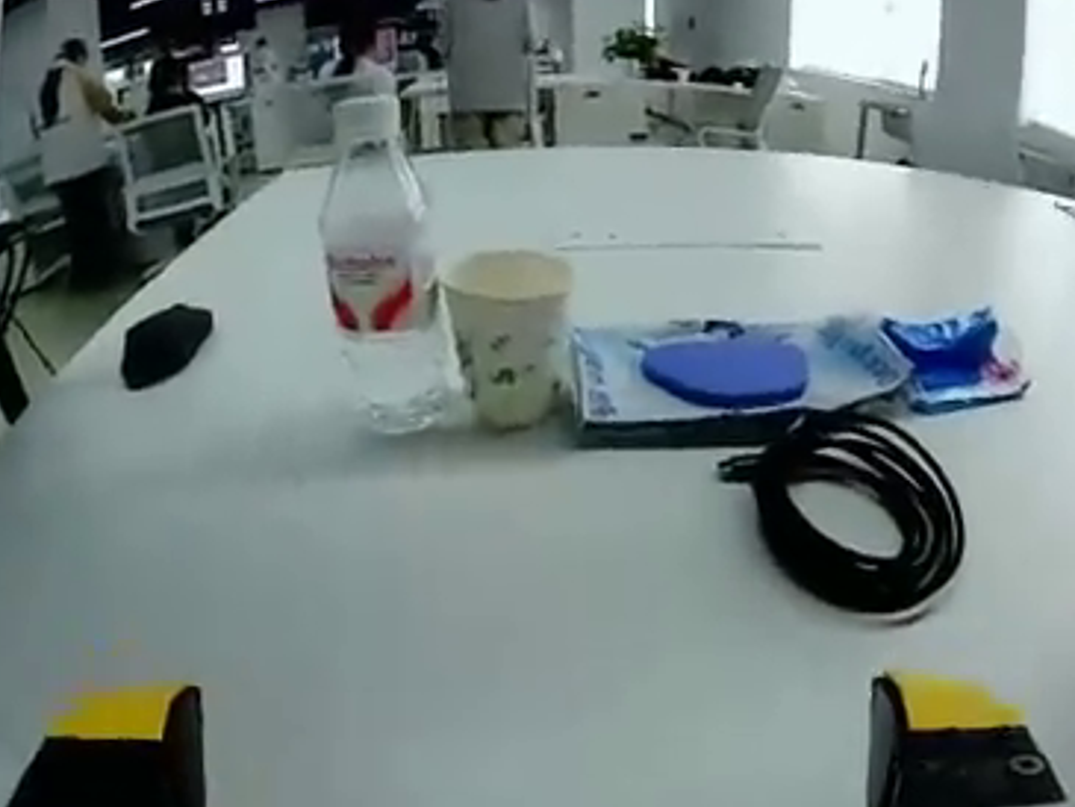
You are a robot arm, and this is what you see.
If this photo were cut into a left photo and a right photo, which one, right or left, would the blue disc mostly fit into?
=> Right
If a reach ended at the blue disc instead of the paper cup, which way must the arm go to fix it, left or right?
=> Left
